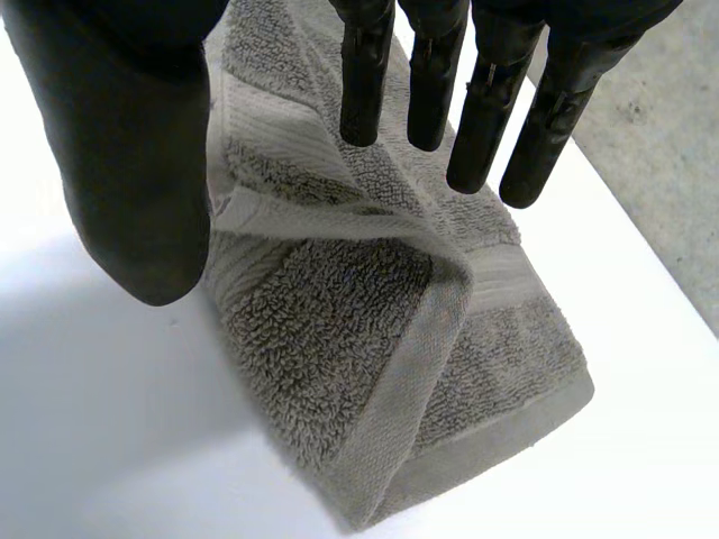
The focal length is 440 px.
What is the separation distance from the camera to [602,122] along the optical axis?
1.894ft

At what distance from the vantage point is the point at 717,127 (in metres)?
0.51

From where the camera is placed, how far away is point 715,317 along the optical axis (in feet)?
1.78

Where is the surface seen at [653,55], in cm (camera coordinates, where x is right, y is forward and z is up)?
(35.9, 52.8, 25.4)

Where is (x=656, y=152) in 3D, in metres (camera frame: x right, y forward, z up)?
(0.375, 0.546, 0.142)

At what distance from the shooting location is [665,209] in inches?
21.75

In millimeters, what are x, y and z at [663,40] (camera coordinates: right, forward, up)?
(364, 519, 267)

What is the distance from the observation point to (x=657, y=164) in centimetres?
54.8

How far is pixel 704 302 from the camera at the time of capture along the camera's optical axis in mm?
547

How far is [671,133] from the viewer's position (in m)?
0.53

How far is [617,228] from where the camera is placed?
1.706ft

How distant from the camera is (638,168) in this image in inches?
22.13
